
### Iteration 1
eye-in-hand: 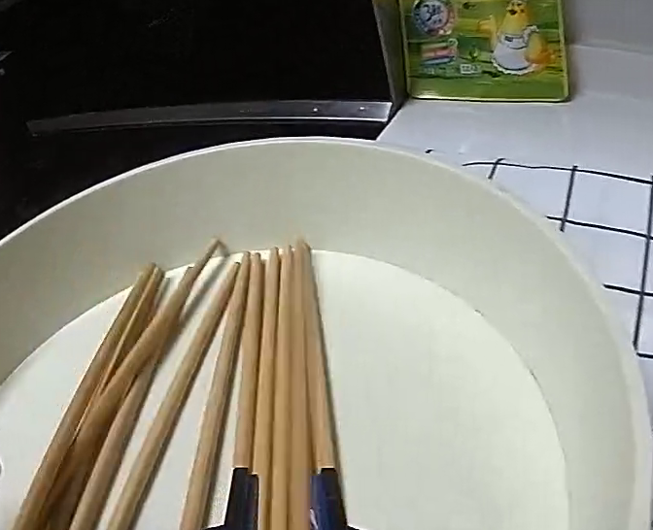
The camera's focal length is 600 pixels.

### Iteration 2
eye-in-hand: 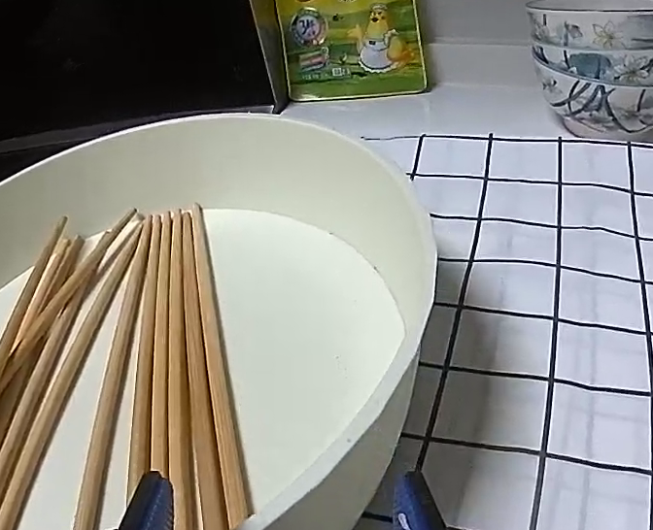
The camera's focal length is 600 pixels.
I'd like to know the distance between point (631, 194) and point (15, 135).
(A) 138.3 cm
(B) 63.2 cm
B
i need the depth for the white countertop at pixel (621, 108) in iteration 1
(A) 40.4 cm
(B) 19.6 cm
A
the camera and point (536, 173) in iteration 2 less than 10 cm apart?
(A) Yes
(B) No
B
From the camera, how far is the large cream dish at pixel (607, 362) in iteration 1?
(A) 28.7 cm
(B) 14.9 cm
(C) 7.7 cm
B
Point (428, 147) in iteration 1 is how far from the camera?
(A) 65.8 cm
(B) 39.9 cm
B
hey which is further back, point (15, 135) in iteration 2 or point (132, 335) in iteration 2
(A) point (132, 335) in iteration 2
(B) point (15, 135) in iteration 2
B
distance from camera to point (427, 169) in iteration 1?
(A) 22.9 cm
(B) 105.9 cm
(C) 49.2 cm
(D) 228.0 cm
A
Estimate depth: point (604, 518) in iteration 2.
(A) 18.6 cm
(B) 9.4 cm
A
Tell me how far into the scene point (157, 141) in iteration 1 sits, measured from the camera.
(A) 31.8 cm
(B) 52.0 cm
B
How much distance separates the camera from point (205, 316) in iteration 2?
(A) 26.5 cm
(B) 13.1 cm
A
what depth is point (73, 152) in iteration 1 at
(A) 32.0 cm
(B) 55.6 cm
B
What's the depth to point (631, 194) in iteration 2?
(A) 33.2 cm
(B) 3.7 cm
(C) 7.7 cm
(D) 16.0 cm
A
